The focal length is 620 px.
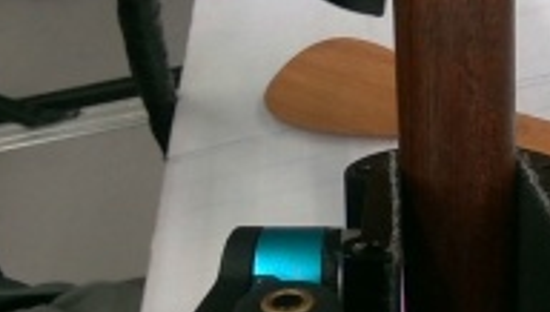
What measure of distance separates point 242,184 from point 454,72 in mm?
246

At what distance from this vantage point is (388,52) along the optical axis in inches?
14.02

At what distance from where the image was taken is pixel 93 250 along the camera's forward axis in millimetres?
1250

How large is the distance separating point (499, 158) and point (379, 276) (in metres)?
0.03

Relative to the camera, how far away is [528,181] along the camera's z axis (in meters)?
0.09

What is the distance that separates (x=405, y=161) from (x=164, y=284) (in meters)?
0.22

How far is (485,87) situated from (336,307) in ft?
0.12

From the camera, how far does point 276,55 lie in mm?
399

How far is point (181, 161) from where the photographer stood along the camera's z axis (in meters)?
0.35

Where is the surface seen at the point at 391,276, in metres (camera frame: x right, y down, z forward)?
(0.014, 0.014, 0.073)

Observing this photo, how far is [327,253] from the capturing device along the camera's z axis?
0.08 meters

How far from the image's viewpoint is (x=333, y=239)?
0.08 metres

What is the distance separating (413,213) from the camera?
9.0 cm

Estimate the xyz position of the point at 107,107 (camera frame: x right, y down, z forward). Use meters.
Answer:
(-0.386, -0.114, 1.576)

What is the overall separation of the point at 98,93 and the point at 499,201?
157.7cm

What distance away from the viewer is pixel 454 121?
0.09m

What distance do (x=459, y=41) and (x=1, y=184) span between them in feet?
5.01

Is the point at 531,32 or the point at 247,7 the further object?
the point at 247,7

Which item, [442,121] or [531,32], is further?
[531,32]

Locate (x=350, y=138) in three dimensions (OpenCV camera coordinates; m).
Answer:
(0.040, -0.009, 0.325)

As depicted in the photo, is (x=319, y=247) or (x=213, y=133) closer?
(x=319, y=247)

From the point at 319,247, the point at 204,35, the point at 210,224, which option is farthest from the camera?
the point at 204,35

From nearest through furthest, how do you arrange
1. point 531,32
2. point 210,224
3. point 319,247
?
point 319,247, point 210,224, point 531,32
